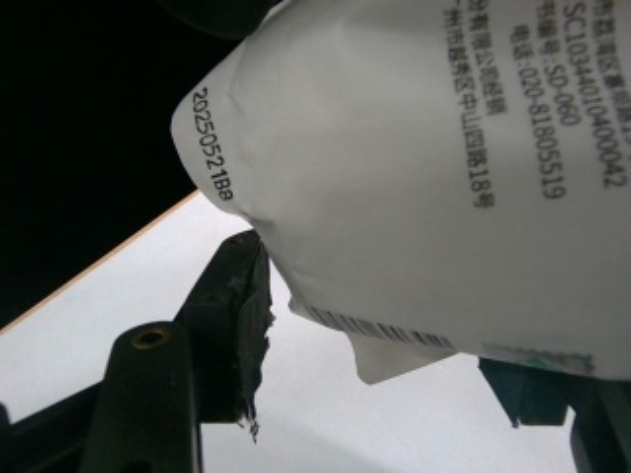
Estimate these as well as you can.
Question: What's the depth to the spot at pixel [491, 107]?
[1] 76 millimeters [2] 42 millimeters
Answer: [1]

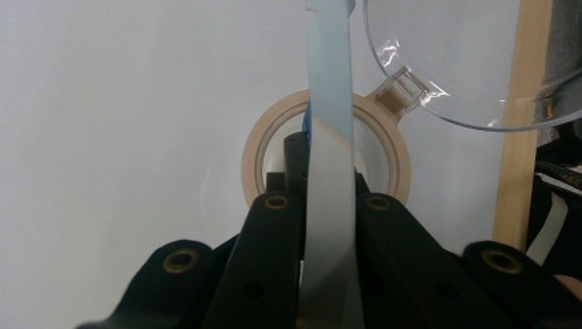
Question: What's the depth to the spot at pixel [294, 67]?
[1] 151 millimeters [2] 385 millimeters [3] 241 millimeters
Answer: [3]

